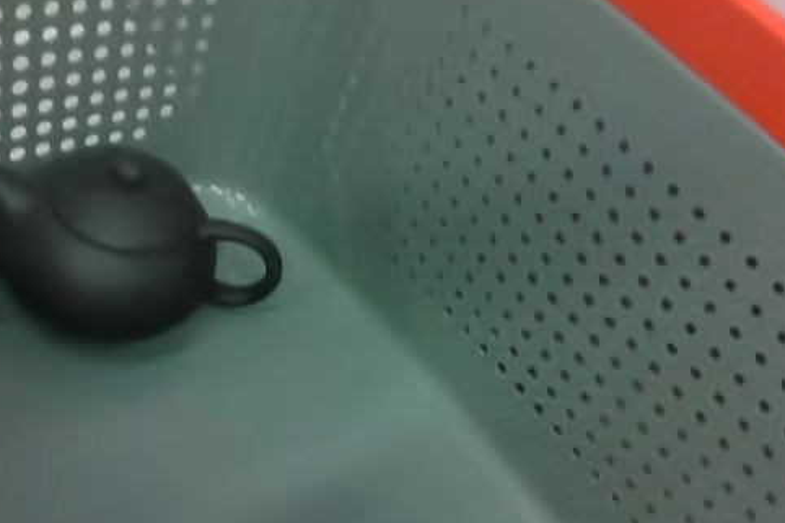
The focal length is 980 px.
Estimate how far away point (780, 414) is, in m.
0.293
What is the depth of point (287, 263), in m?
0.433
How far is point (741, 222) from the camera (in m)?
0.285
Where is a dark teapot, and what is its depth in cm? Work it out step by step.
Pixel: (108, 241)
Opposite edges: (118, 147), (147, 334)
Apparent span = sqrt((147 - 118)^2 + (334 - 147)^2) = 189 px
True span ≈ 7.0 cm
Depth = focal length * true span / apparent span = 980 * 7.0 / 189 = 36.3 cm
